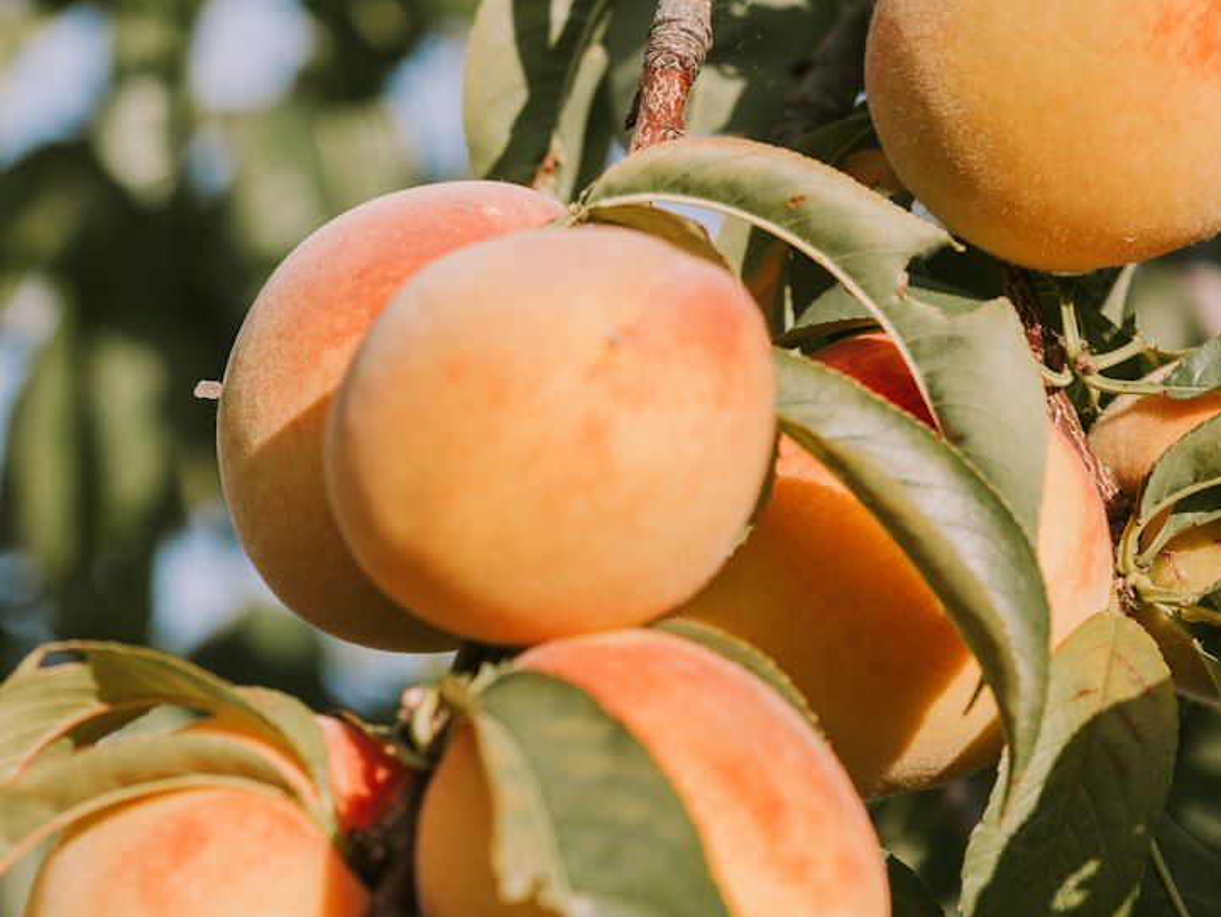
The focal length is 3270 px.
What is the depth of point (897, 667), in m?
0.563
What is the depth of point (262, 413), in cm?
56.6
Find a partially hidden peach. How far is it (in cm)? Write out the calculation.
Position in the image: (731, 807)
Edge pixels: (457, 731), (888, 914)
Apparent size = sqrt((888 - 457)^2 + (914 - 731)^2) = 468 px
Real size: about 7.0 cm
Depth = focal length * real size / apparent size = 3270 * 7.0 / 468 = 48.9 cm
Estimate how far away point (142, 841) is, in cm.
50.4
